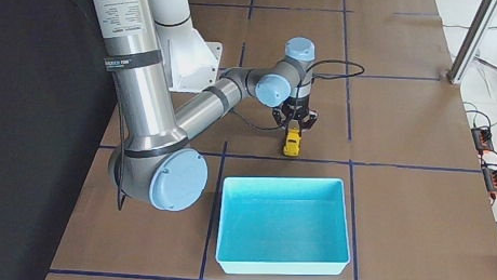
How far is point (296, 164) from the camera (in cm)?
123.2
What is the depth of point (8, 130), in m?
0.96
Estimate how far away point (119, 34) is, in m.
0.62
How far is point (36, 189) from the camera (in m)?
1.11
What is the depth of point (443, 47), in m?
1.56
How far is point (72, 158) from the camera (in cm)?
131.5
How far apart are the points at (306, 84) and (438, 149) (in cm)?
50.5
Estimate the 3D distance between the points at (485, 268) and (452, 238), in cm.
10.8
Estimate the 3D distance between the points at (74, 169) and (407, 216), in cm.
106.2
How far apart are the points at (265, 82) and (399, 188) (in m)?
0.53
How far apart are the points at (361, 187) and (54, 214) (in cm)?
94.2
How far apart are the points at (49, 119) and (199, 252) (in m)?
0.58
